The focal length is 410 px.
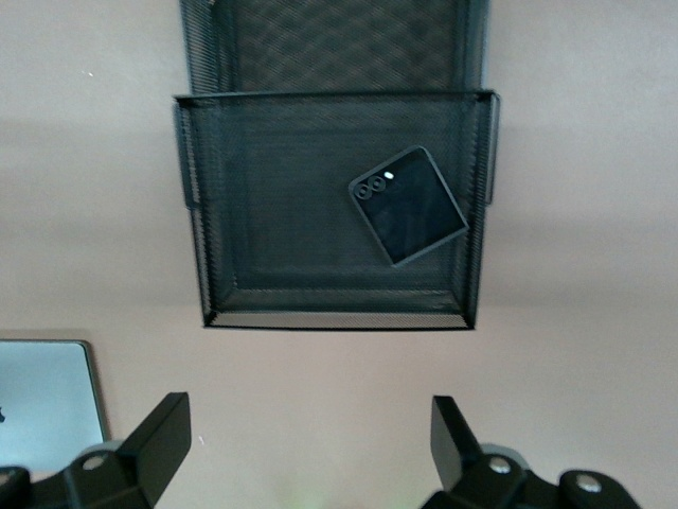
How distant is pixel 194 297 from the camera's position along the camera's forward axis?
532 mm

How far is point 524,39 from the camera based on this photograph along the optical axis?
43.0cm

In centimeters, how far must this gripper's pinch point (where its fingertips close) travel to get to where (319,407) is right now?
43.4

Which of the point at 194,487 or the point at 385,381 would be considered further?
the point at 194,487

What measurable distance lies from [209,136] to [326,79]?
161mm

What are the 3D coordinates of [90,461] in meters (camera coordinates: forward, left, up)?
(0.105, 0.065, -0.053)

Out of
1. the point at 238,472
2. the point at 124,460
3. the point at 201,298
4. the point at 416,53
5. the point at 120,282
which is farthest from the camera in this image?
the point at 238,472

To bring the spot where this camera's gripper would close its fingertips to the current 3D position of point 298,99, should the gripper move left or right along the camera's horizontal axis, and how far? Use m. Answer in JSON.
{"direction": "left", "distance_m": 0.023}

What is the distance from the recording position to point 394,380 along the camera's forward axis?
55.1cm

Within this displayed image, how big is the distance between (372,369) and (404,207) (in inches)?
11.07

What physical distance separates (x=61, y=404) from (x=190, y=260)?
0.989ft

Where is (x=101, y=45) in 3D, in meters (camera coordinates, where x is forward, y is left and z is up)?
(0.452, 0.268, 0.235)

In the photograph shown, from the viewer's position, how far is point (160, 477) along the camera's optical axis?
4.93 inches

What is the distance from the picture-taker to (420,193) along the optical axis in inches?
13.42

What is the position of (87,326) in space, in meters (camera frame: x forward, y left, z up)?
(0.552, 0.345, -0.095)

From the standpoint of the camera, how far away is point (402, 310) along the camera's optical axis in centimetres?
39.1

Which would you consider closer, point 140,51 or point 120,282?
point 140,51

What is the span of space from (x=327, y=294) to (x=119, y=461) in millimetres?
327

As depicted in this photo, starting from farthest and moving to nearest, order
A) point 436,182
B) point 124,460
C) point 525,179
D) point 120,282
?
point 120,282
point 525,179
point 436,182
point 124,460

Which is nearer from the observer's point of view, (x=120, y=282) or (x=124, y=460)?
(x=124, y=460)

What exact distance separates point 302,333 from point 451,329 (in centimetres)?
23.3

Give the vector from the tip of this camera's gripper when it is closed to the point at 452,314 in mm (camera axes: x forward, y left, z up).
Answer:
(217, -114, 6)

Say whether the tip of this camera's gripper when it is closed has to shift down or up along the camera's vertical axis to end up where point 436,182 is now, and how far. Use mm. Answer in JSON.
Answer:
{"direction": "up", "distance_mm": 120}

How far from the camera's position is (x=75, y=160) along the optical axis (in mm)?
489

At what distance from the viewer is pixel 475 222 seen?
0.35 meters

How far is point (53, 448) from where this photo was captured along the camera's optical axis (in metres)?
0.60

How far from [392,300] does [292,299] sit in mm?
101
